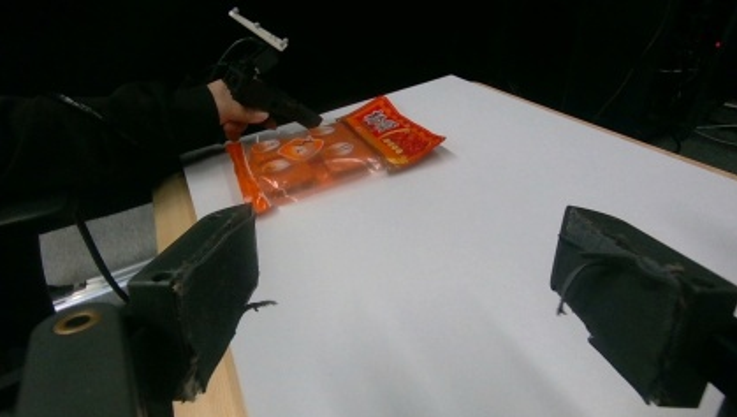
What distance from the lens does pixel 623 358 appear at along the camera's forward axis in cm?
7.4

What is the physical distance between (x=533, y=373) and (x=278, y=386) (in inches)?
6.72

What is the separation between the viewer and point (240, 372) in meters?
0.274

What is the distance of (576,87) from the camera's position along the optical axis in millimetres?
1411

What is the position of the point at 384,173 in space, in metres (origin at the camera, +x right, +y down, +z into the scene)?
(0.019, -0.043, 0.467)

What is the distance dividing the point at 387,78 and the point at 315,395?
4.373ft

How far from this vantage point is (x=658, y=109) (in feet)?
5.072

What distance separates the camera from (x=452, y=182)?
437 mm

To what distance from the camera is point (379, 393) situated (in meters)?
0.250

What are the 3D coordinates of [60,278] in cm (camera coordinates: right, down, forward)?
(-107.8, 24.7, 132.4)

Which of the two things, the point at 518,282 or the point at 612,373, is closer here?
the point at 612,373

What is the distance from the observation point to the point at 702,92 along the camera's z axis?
4.422 ft

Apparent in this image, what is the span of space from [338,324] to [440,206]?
0.564ft

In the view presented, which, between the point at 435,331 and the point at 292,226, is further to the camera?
the point at 292,226

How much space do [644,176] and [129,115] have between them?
58.7 cm

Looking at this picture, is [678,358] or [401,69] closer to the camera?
[678,358]

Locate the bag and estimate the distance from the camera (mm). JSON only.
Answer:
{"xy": [329, 152], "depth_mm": 486}

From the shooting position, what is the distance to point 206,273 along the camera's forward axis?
0.071m
